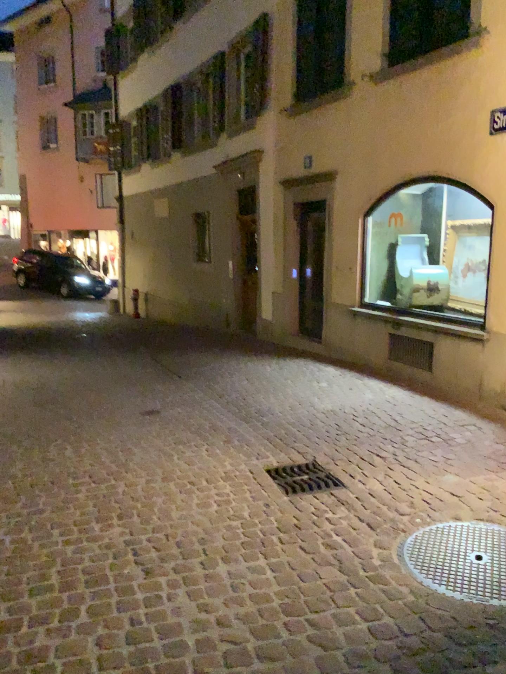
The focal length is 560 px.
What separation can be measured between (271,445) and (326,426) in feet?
1.93

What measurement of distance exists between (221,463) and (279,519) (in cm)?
92

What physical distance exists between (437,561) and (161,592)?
1237 millimetres

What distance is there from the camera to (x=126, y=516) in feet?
9.72

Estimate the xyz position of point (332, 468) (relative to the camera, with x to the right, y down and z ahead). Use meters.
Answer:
(0.53, 0.92, 3.67)

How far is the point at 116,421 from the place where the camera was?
4.68 metres

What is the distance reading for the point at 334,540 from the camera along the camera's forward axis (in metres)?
2.73

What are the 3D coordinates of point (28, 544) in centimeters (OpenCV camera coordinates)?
(-105, 102, 263)

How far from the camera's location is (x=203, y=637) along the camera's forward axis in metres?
2.02

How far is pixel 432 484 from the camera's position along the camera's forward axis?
336cm

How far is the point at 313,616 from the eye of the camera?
2.14 m

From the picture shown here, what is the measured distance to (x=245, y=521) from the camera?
115 inches

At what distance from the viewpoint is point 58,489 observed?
3.30 m

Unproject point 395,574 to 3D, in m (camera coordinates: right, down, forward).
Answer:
(0.62, 1.06, 2.42)

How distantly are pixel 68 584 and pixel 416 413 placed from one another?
3.27 meters

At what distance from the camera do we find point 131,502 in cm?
313
